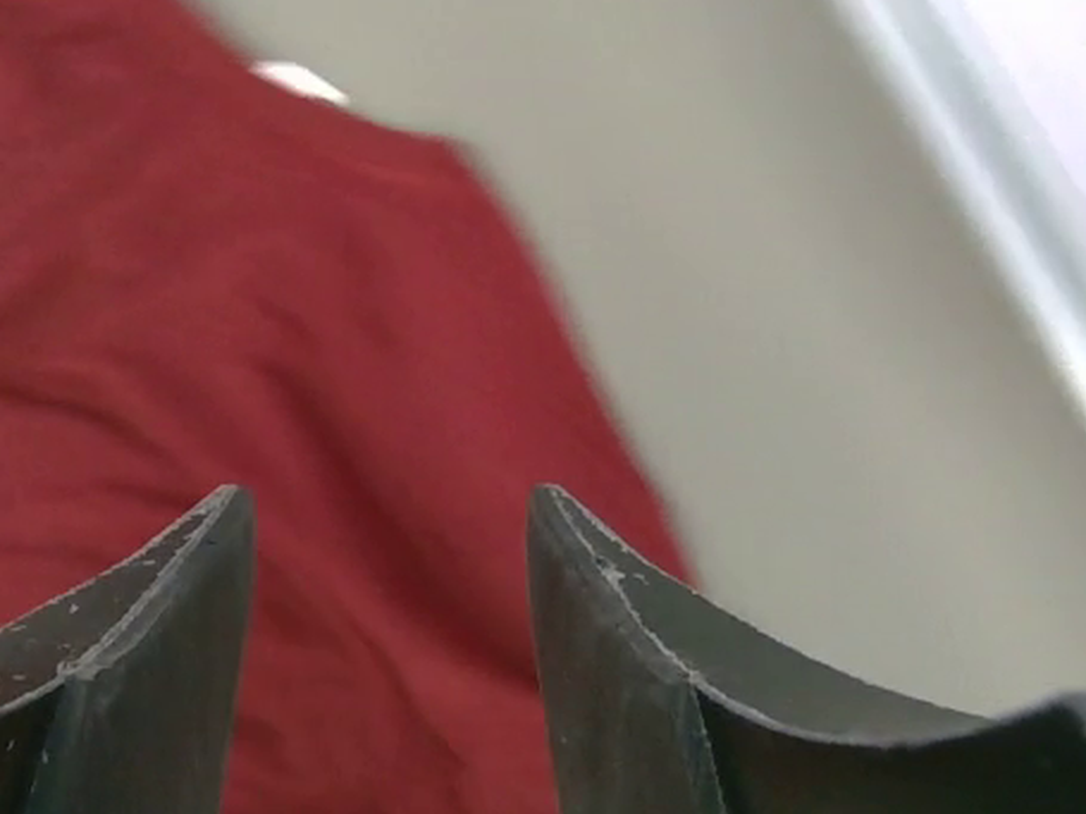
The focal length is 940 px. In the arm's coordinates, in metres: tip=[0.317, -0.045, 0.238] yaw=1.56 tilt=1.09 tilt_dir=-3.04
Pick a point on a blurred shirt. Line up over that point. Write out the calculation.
Blurred shirt: pixel (173, 390)
Going straight down, the gripper lands at: (509, 542)
Gap right in the image ~ -0.135 m
Gap up in the image ~ 0.060 m
Image right, in the arm's axes = (cos(yaw), sin(yaw)) = (cos(1.56), sin(1.56)) = (0.011, 1.000)
Image up, in the arm's axes = (-sin(yaw), cos(yaw)) = (-1.000, 0.011)
Move = gap right * image right + gap up * image up = -0.135 * (0.011, 1.000) + 0.060 * (-1.000, 0.011) = (-0.061, -0.134) m
Target = tip + move = (0.317, -0.045) + (-0.061, -0.134) = (0.256, -0.179) m
Distance to move = sqrt((-0.061)**2 + (-0.134)**2) = 0.147 m
Lined up to begin with (within 0.02 m)? 0.147 >= 0.02, so no
